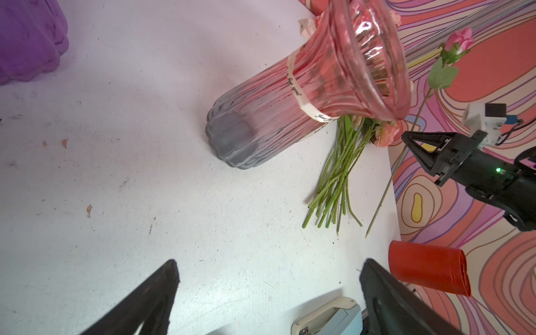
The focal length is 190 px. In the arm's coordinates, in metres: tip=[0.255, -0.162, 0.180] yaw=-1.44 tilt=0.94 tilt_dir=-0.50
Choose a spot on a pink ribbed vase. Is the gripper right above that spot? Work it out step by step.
Pink ribbed vase: pixel (289, 110)
Going straight down, the gripper lands at: (177, 239)
Offset right in the image ≈ 0.044 m
Offset up in the image ≈ 0.109 m
Image right, in the arm's axes = (cos(yaw), sin(yaw)) = (cos(-1.44), sin(-1.44)) = (0.130, -0.991)
Image up, in the arm's axes = (-sin(yaw), cos(yaw)) = (0.991, 0.130)
Move = offset right × image right + offset up × image up = 0.044 × (0.130, -0.991) + 0.109 × (0.991, 0.130) = (0.114, -0.029) m
Goal = tip + move = (0.255, -0.162) + (0.114, -0.029) = (0.369, -0.191) m
Length of the move = √(0.114² + (-0.029)²) = 0.118 m
Lined up (within 0.02 m)? 0.118 ≥ 0.02, so no
